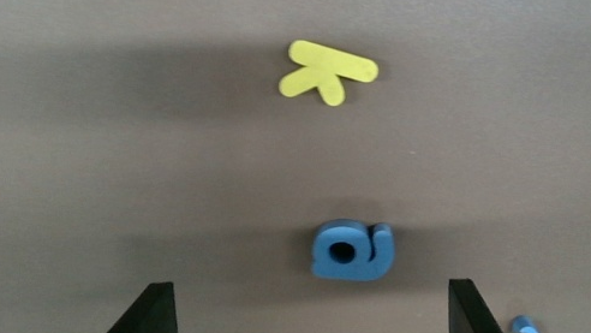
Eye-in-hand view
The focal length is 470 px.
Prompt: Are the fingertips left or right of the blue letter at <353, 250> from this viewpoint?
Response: left

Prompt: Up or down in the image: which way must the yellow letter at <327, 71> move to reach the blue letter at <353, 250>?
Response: down

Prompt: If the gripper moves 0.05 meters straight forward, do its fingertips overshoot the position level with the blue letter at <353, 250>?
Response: yes

